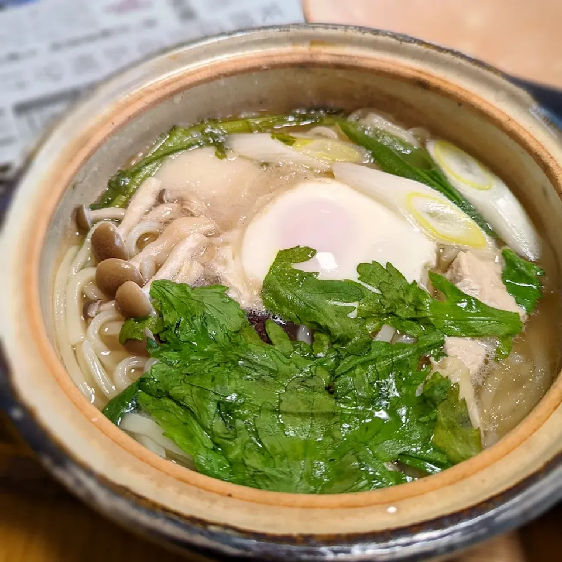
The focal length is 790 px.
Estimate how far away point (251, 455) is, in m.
0.21
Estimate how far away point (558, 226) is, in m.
0.26
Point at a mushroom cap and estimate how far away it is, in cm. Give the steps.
Location: (116, 275)
Opposite edges: (95, 278), (139, 271)
Size in pixels = √((139 - 95)² + (278 - 271)²) = 45 px
Physical size ≈ 1.4 cm
Depth = focal length · physical size / size in pixels = 790 · 1.4 / 45 = 24.6 cm
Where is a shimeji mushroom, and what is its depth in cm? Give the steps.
Location: (170, 242)
Opposite edges: (136, 266), (205, 216)
Size in pixels = √((205 - 136)² + (266 - 216)²) = 85 px
Physical size ≈ 2.9 cm
Depth = focal length · physical size / size in pixels = 790 · 2.9 / 85 = 27.0 cm
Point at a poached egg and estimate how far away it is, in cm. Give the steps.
Location: (334, 234)
Opposite edges: (248, 225), (434, 243)
Size in pixels = √((434 - 248)² + (243 - 225)²) = 187 px
Physical size ≈ 6.5 cm
Depth = focal length · physical size / size in pixels = 790 · 6.5 / 187 = 27.5 cm
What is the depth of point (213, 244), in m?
0.27
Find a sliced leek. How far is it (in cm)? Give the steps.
Location: (415, 205)
Opposite edges: (335, 163), (489, 244)
Size in pixels = √((489 - 335)² + (244 - 163)²) = 174 px
Physical size ≈ 6.1 cm
Depth = focal length · physical size / size in pixels = 790 · 6.1 / 174 = 27.7 cm
